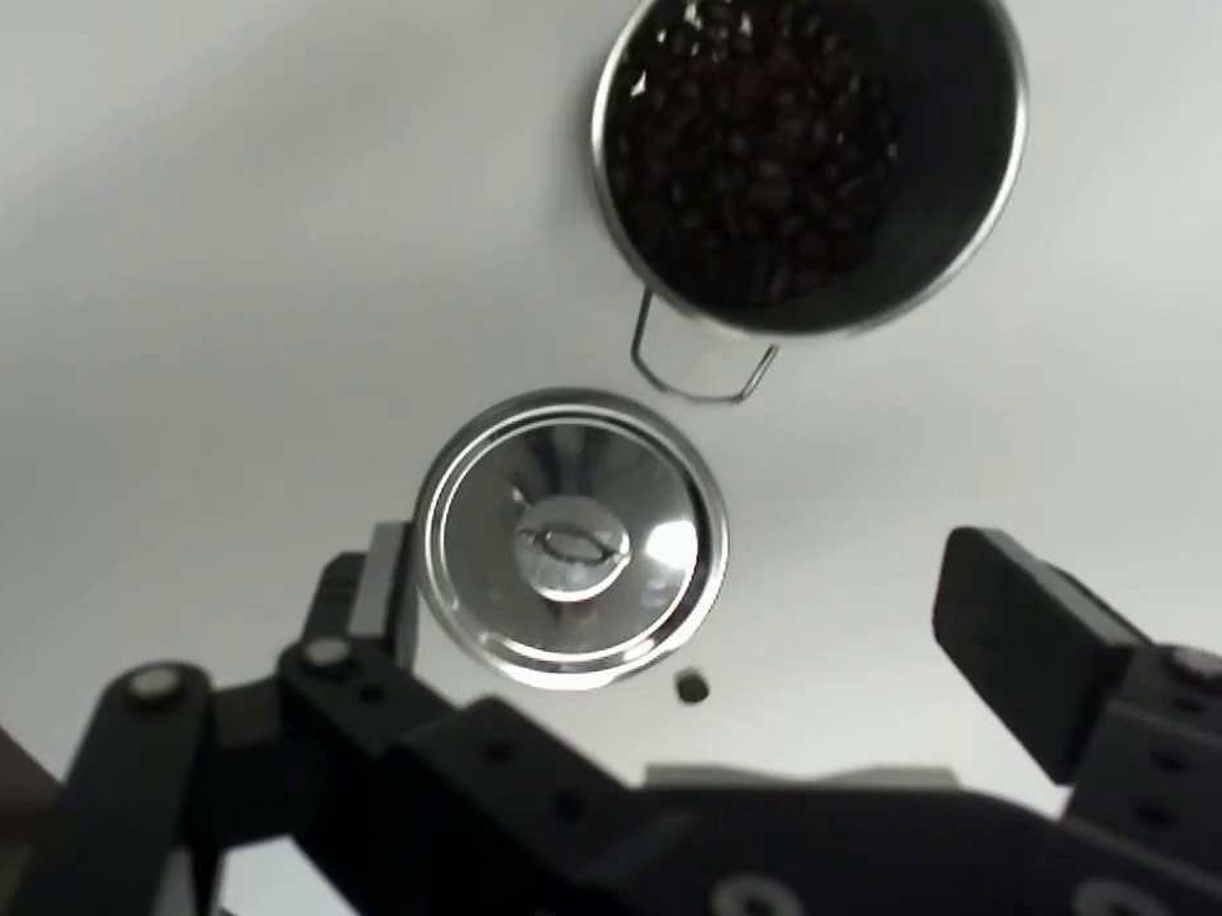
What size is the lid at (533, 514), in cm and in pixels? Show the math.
Real span ≈ 10.3 cm
Endpoints: (442, 454), (698, 624)
Apparent span = √((698 - 442)² + (624 - 454)²) = 307 px
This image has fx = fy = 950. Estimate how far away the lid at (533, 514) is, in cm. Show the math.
Depth = focal length · real span / apparent span = 950 · 10.3 / 307 = 31.9 cm
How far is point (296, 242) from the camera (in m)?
0.295
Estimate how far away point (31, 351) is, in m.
0.305
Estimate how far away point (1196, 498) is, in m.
0.314
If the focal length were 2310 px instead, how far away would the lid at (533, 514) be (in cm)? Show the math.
Depth = focal length · real span / apparent span = 2310 · 10.3 / 307 = 77.5 cm
